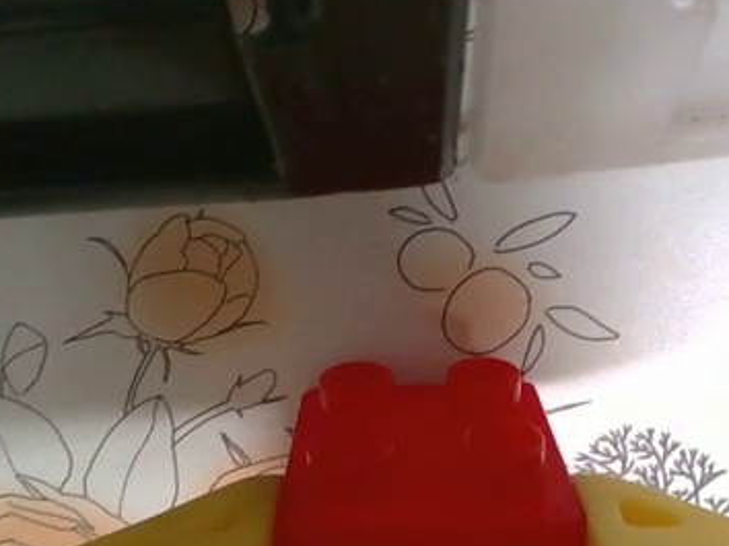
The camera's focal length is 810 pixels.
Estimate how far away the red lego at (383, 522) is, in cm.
8.1
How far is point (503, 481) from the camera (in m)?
0.085
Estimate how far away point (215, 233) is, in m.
0.103
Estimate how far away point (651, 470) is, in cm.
11.5
